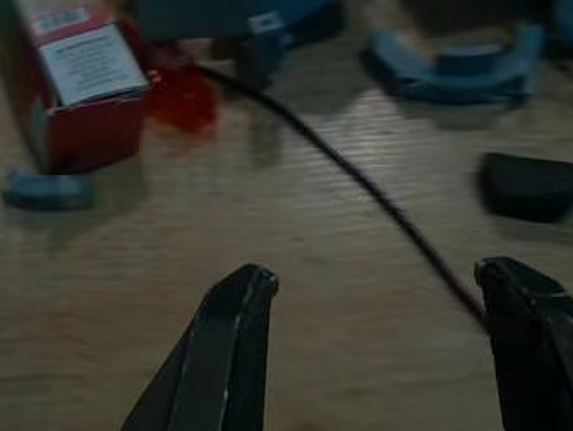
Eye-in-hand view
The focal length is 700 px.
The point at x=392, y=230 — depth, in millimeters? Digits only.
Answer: 221
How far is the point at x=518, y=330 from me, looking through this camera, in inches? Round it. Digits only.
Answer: 4
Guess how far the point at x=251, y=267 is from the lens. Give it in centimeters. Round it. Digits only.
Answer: 11
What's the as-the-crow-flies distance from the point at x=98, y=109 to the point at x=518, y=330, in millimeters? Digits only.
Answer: 170
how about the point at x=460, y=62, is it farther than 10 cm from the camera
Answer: Yes
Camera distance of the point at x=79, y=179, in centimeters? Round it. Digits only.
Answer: 24
